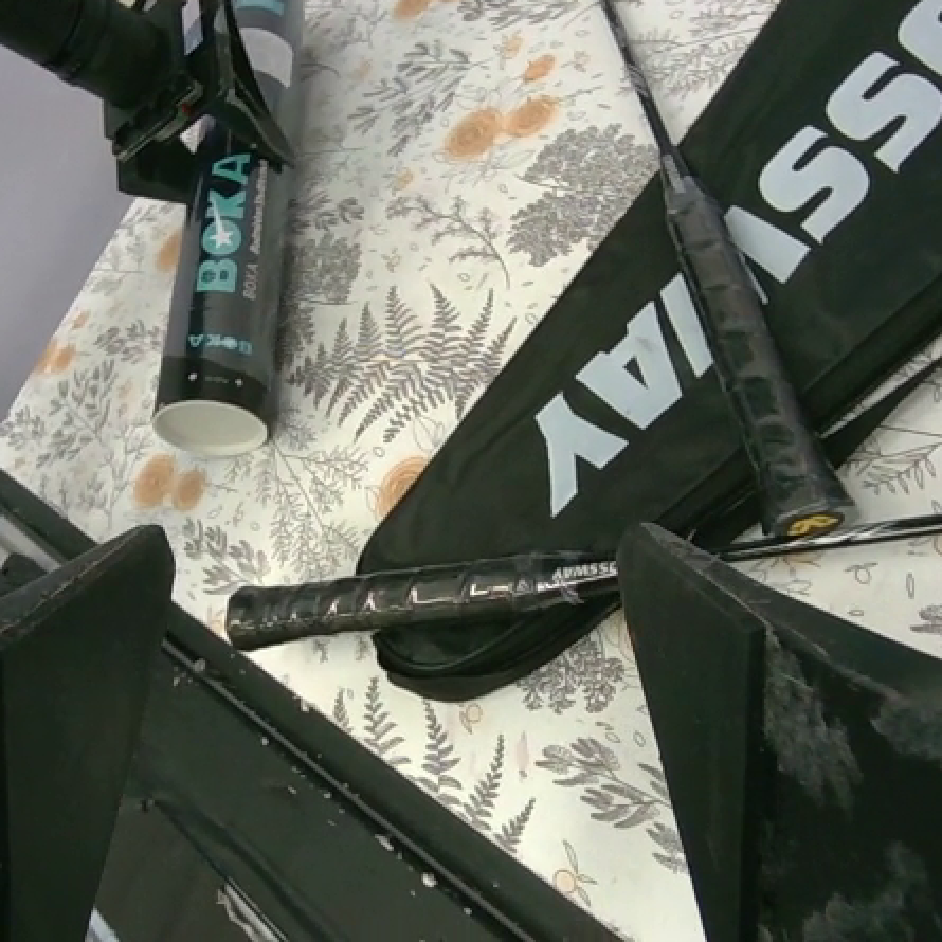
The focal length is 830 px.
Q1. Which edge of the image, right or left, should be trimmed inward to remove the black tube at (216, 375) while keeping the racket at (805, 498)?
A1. left

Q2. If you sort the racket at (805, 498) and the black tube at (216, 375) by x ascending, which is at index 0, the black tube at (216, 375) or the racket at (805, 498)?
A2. the black tube

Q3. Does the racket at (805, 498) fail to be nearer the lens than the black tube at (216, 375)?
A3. no

